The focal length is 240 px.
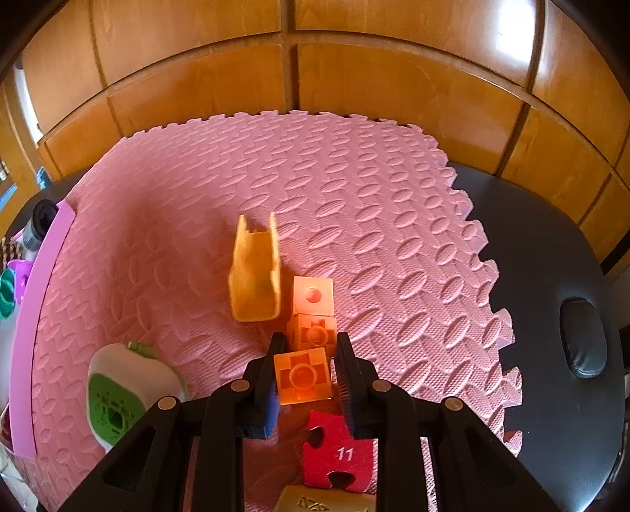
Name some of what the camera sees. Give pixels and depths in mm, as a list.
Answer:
- pink mat (354,205): 193 mm
- orange block (302,375): 86 mm

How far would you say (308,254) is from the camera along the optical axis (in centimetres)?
16.5

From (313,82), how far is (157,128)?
29.1 cm

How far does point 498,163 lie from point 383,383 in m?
0.467

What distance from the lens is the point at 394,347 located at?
0.423ft

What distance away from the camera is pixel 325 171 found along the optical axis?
8.60 inches

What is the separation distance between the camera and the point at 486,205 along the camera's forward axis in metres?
0.220

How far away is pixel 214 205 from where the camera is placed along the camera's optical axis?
19.3cm

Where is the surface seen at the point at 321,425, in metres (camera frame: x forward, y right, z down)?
(0.093, 0.005, 0.067)

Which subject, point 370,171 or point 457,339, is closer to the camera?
point 457,339

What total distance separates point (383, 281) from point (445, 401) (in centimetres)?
9.6

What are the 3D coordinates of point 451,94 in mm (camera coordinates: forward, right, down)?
(244, 215, -273)

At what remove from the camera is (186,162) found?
0.778ft

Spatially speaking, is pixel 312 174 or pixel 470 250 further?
pixel 312 174

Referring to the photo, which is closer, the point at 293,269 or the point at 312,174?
the point at 293,269

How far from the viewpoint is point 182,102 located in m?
0.300

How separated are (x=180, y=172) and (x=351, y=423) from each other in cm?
27.8

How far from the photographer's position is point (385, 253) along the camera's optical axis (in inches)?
6.52
